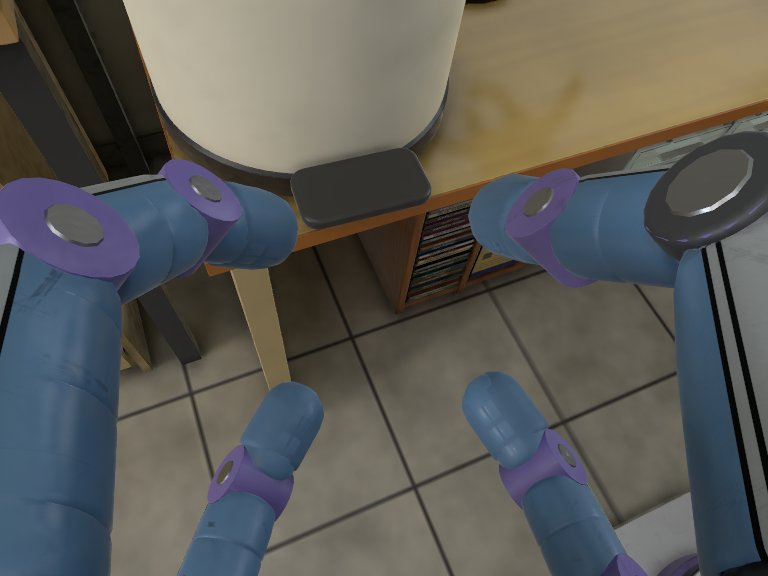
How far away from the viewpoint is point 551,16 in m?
0.566

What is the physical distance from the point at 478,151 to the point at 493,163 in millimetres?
17

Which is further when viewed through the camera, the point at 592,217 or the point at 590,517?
the point at 590,517

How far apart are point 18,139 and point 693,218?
858mm

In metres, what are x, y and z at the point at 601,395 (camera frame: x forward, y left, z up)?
(1.167, -0.465, -0.230)

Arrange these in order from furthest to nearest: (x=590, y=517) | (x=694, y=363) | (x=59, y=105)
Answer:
(x=59, y=105)
(x=590, y=517)
(x=694, y=363)

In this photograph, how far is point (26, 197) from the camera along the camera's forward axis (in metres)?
0.083

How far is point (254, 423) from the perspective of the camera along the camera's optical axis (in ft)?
0.582

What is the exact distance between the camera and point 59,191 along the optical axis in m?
0.089

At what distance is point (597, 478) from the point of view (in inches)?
42.56

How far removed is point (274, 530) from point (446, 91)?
84.3 centimetres

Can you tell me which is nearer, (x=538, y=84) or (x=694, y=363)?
(x=694, y=363)

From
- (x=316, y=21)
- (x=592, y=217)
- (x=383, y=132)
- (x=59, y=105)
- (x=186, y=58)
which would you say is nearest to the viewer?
(x=592, y=217)

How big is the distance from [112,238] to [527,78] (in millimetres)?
499

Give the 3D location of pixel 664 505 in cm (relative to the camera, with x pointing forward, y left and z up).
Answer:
(102.1, -52.4, -40.6)

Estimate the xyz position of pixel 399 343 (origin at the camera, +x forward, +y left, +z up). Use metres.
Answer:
(1.190, -0.034, -0.121)

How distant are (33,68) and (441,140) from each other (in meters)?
0.386

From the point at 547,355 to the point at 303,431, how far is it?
3.612 feet

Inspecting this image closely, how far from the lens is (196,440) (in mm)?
1058

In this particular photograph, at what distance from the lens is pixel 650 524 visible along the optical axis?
1.002 meters

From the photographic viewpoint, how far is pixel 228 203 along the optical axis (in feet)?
0.419

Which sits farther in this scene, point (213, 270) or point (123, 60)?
point (123, 60)

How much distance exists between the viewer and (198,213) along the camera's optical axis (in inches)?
4.60
